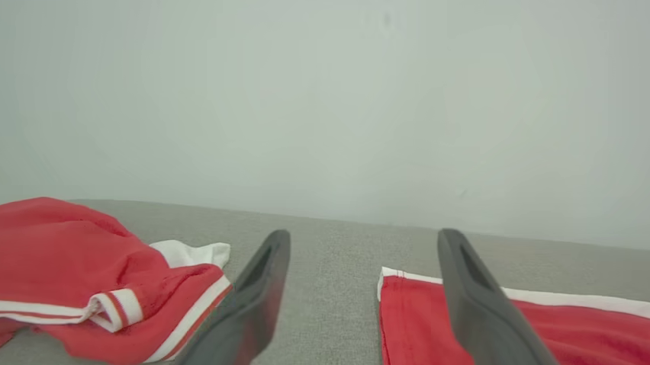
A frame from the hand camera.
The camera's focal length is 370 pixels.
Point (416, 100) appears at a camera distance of 58 centimetres.
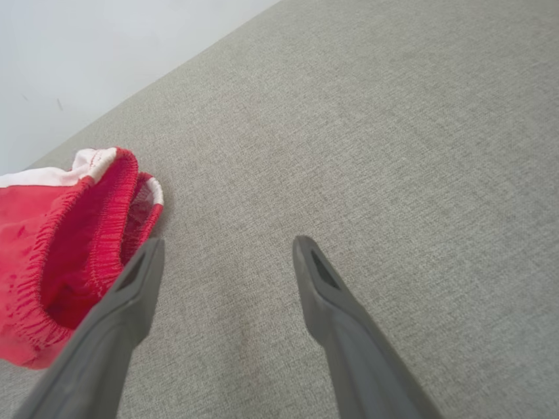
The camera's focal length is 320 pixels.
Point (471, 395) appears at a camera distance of 12 centimetres.
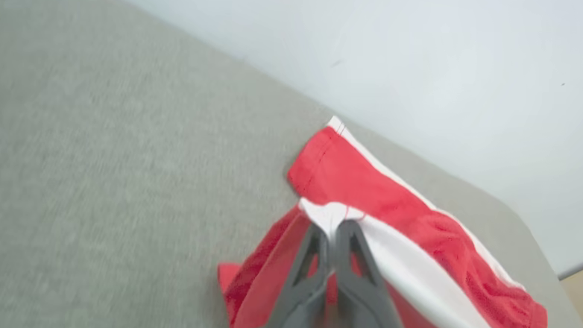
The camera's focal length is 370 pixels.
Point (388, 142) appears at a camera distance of 51 centimetres.
